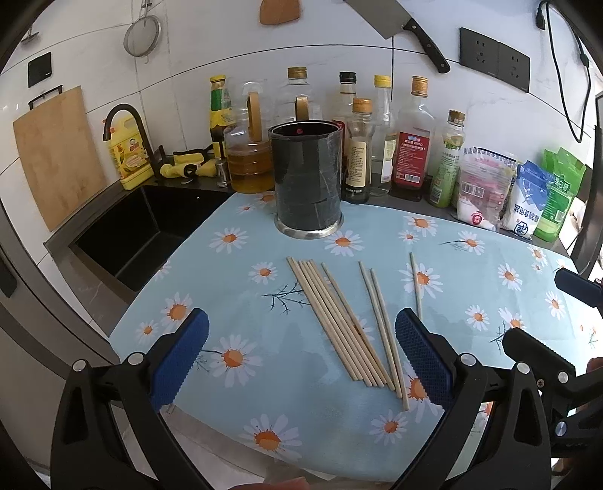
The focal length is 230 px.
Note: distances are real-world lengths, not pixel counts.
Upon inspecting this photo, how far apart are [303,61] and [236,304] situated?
19.04 inches

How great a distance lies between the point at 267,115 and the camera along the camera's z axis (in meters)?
0.409

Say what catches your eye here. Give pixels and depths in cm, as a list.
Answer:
- counter (447,353): 7.0 cm
- thin chopsticks (335,320): 25.7 cm

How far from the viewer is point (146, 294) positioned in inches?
11.33

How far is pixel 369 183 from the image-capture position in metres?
0.421

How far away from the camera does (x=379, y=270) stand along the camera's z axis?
310 millimetres

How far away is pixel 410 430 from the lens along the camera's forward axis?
0.494ft

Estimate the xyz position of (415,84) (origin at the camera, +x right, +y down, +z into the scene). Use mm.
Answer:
(205, -287, 306)

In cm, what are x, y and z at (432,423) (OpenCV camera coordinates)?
(13.0, 17.7, 15.0)

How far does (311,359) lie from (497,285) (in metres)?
0.307

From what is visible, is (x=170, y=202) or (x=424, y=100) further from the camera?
(x=170, y=202)

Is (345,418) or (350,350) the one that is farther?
(350,350)

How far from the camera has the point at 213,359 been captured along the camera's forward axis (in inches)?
8.76

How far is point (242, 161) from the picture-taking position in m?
0.441

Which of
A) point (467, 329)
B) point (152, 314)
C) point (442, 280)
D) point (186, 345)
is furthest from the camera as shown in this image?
point (442, 280)

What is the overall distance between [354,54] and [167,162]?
625 millimetres

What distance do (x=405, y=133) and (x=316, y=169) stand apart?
0.702 feet

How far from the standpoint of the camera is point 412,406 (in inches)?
6.70
